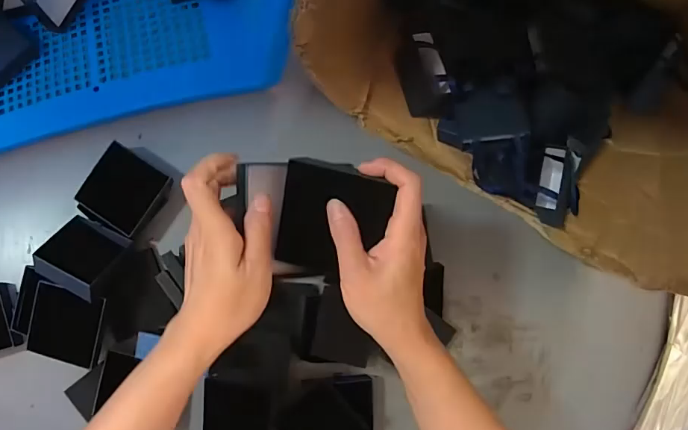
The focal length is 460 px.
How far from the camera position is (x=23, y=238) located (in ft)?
1.620

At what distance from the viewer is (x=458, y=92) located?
567mm

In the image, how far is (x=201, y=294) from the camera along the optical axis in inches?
11.69

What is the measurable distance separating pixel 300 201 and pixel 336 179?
0.105ft

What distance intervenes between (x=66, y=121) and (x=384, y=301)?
1.523 ft

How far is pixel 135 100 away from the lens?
536 millimetres

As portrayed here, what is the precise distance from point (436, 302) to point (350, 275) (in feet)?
1.012

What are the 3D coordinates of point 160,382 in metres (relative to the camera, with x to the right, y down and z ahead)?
(-0.124, 0.114, 0.284)

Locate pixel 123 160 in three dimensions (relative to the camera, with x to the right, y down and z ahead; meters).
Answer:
(-0.253, -0.069, 0.494)

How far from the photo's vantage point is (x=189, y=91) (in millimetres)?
553

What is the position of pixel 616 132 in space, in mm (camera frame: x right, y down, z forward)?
(518, -167, 751)

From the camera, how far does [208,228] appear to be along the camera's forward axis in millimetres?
300

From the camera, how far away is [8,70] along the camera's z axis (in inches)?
18.45

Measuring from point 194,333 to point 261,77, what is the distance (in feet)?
1.235

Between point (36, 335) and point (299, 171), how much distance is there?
390 mm

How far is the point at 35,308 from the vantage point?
442mm

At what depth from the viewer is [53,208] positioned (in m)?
0.506
